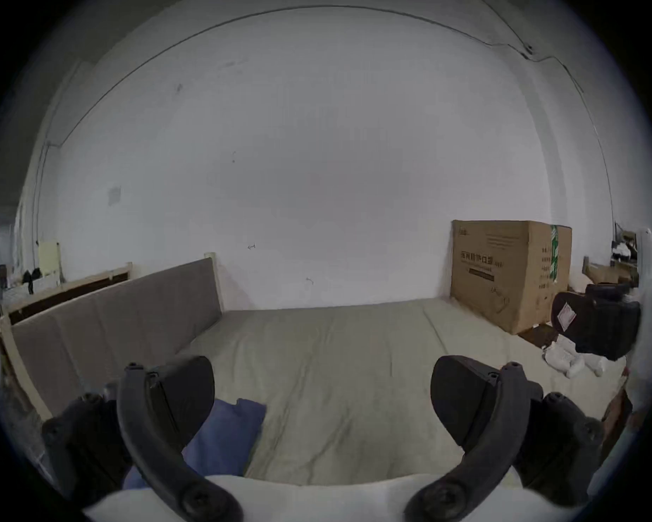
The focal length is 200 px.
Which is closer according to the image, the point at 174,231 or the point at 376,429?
the point at 376,429

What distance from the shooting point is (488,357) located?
19.74 inches

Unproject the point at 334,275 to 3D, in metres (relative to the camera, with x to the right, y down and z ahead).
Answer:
(0.049, 0.085, 1.150)

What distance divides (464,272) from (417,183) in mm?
601

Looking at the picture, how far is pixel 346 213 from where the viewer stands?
109.8cm

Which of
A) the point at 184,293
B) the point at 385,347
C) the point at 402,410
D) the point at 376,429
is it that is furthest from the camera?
the point at 184,293

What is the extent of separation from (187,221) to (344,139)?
1.093 m

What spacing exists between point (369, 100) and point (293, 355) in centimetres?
144.3

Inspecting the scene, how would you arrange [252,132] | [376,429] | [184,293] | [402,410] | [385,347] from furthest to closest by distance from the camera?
[252,132] > [184,293] > [385,347] > [402,410] > [376,429]

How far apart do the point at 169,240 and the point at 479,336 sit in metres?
1.812

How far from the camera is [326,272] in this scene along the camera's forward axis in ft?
3.761

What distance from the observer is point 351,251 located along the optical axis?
1.131 m

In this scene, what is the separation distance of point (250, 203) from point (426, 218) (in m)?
1.042

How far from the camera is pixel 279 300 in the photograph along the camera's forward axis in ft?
3.827

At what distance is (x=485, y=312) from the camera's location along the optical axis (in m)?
0.804

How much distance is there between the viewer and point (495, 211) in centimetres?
108.5

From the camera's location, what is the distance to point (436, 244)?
113.0cm

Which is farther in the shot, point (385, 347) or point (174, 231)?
point (174, 231)

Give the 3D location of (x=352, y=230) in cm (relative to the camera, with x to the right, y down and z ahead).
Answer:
(15.1, -17.1, 111.3)

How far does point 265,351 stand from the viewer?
70.6cm

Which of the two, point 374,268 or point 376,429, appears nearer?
point 376,429

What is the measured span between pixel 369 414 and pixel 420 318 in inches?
24.57

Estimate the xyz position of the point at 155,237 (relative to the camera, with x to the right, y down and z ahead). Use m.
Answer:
(-1.200, -0.172, 1.069)
